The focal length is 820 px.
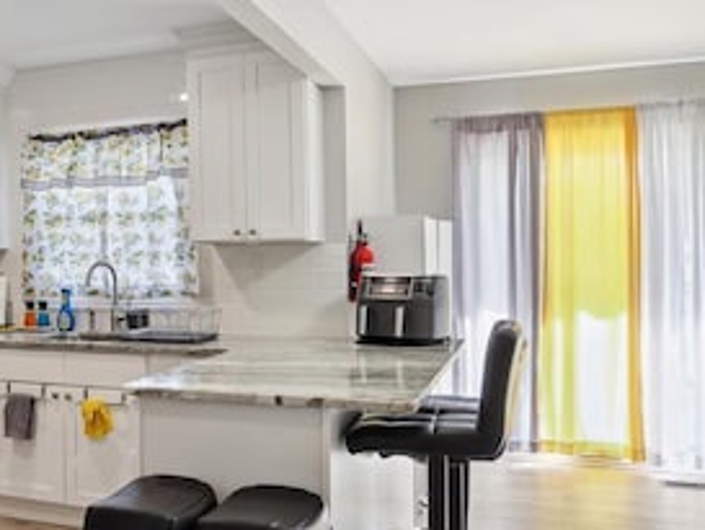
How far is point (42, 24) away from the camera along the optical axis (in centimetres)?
380

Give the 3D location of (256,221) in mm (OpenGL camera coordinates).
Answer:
(-485, 217, -4062)

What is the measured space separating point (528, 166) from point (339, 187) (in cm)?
157

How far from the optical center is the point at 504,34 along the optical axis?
4.49 meters

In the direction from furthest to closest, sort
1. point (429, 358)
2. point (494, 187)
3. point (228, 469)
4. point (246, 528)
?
1. point (494, 187)
2. point (429, 358)
3. point (228, 469)
4. point (246, 528)

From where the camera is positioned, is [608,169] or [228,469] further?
[608,169]

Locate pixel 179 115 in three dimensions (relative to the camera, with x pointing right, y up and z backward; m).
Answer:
(-0.97, 0.84, -4.50)

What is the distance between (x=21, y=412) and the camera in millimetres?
3850

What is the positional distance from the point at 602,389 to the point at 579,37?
6.78 feet

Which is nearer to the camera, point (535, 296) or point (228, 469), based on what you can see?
point (228, 469)

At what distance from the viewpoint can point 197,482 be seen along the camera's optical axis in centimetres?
239

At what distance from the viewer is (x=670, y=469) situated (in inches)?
205

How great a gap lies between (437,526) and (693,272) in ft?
10.5

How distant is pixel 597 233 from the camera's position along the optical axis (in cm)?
530

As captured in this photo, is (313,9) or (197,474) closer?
(197,474)

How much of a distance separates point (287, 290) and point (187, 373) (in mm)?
1682

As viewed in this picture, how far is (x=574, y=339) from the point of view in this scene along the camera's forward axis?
5.31m

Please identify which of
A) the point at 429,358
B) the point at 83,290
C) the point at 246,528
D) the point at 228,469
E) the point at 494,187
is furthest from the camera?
the point at 494,187

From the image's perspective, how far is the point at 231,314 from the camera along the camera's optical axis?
14.6 feet

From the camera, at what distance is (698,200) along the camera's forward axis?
17.1ft

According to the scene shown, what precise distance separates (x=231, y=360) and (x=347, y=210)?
139 centimetres

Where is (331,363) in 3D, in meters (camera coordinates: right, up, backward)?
(-0.09, -0.37, -3.14)

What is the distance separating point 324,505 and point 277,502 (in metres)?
0.14
